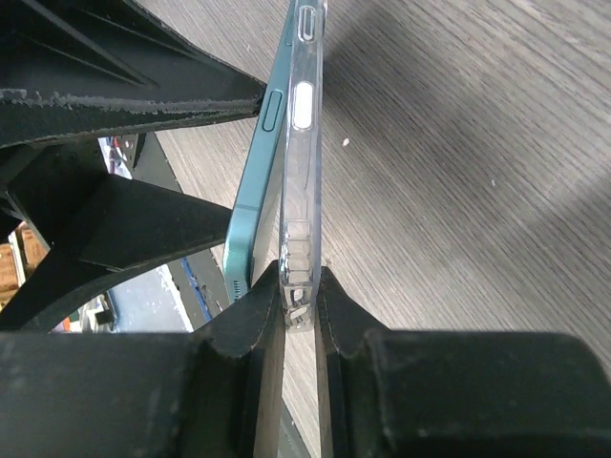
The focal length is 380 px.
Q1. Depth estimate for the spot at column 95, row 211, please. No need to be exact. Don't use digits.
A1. One hundred eighty-five millimetres

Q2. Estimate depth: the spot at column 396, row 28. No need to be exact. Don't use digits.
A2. One hundred sixty-eight millimetres

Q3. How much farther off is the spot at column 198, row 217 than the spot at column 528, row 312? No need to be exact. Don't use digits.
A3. Forty-nine millimetres

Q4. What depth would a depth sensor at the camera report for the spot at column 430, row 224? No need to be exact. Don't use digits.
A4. One hundred seventy-one millimetres

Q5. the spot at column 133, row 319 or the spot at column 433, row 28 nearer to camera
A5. The spot at column 433, row 28

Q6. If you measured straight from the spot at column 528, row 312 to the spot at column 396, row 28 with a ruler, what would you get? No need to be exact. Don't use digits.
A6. One hundred thirty-four millimetres

